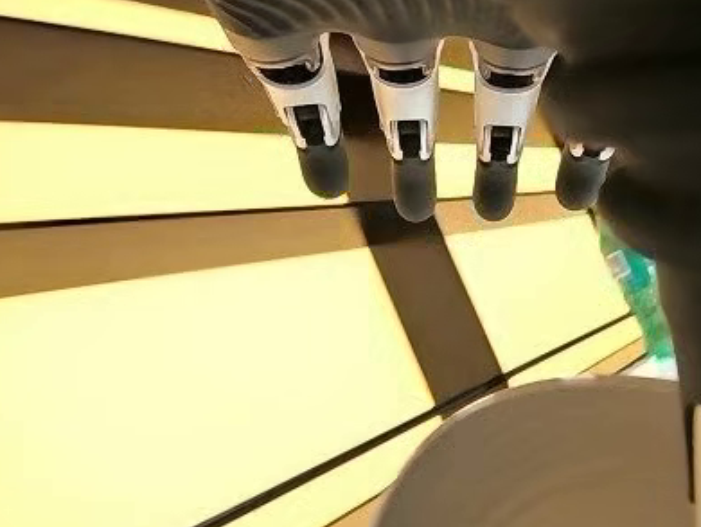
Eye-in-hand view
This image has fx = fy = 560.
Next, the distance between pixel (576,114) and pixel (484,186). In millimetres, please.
~114 millimetres

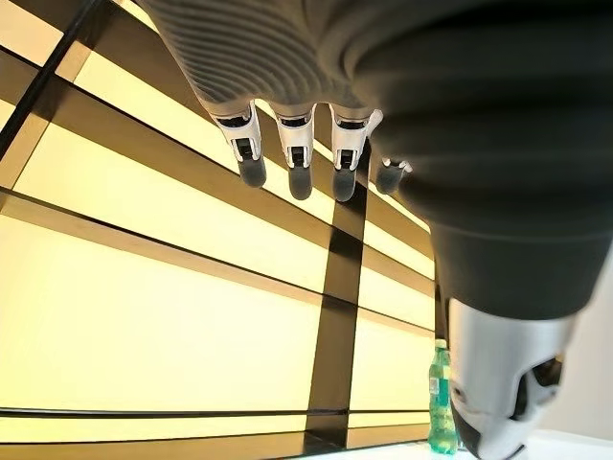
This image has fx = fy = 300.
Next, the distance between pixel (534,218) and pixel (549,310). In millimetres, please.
~38 millimetres

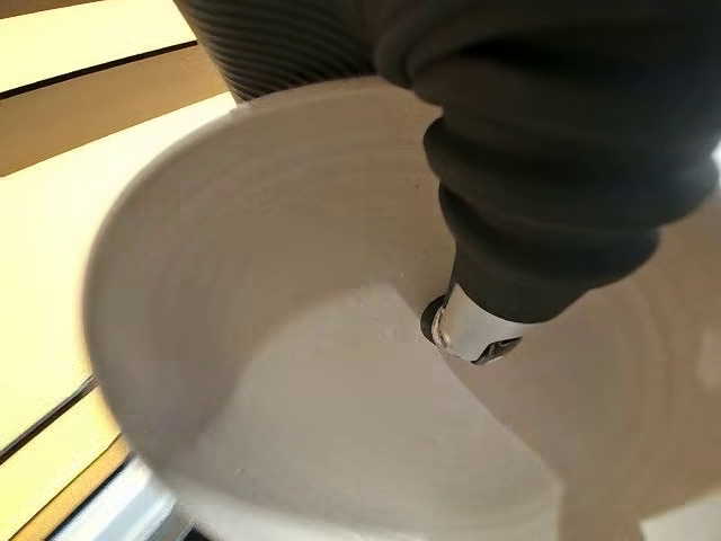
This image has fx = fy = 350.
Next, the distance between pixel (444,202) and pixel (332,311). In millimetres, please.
~100 millimetres

